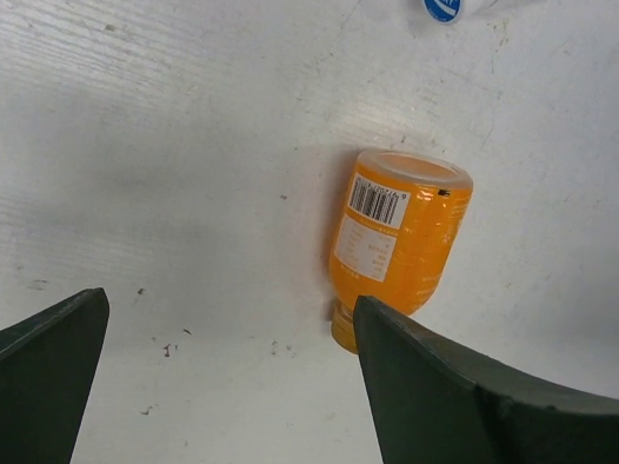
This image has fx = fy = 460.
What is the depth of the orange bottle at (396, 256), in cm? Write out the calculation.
Physical size ≈ 6.2 cm
Edge pixels: (334, 234), (442, 273)
Apparent size = √((442 − 334)² + (273 − 234)²) = 115 px
Distance = focal length × physical size ÷ apparent size = 460 × 6.2 ÷ 115 = 24.8 cm
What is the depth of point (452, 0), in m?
0.22
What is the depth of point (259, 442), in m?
0.32
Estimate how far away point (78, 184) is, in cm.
22.8
